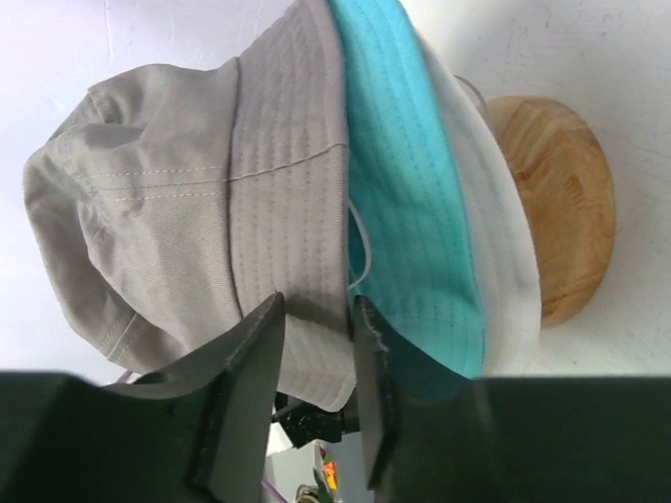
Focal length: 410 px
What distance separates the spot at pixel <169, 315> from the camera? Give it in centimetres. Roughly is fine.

approximately 17 centimetres

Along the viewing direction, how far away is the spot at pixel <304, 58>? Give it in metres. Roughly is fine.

approximately 0.15 metres

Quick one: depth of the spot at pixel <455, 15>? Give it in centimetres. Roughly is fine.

approximately 33 centimetres

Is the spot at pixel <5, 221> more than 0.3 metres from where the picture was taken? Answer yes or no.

yes

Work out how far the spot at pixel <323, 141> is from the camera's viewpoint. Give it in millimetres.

approximately 131 millimetres

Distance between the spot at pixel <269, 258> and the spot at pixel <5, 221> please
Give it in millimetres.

approximately 698 millimetres

